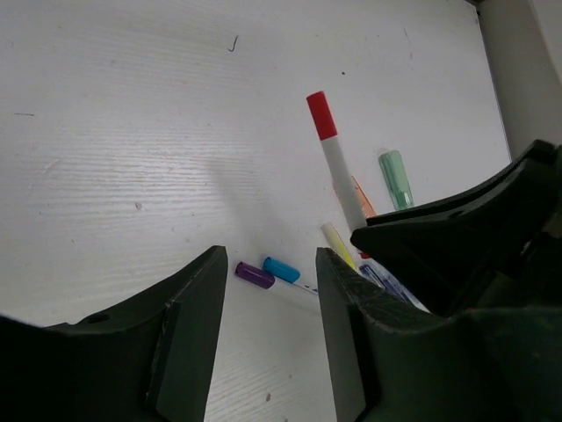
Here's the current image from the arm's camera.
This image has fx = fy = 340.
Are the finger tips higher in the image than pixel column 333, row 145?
no
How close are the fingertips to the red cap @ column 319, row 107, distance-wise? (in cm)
11.6 centimeters
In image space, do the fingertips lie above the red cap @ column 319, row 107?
no
